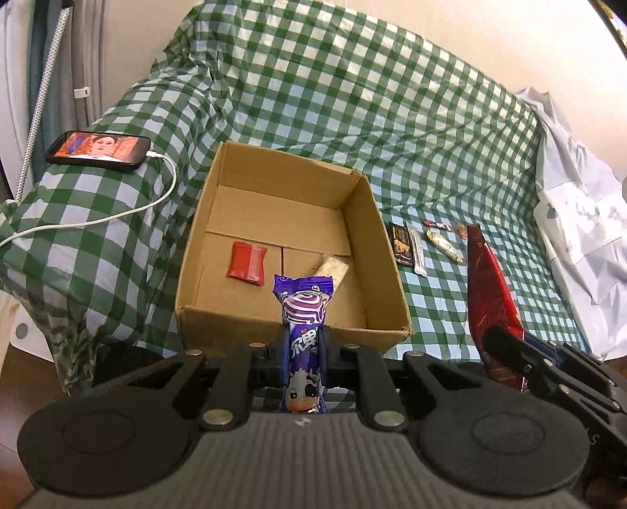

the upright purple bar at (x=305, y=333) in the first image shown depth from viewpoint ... 0.14 metres.
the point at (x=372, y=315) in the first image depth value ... 0.43 metres.
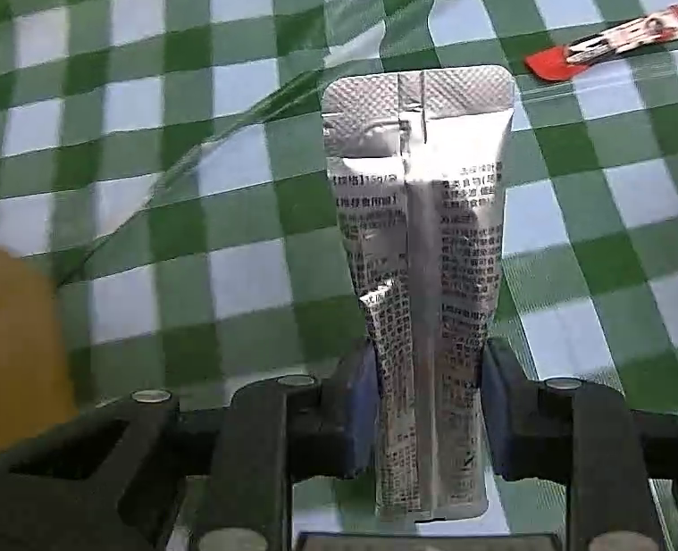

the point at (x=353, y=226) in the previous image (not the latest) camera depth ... 0.55 metres.
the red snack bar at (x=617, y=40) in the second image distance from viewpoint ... 0.30 metres.
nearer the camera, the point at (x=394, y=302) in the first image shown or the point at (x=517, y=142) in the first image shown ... The point at (x=394, y=302) in the first image shown.
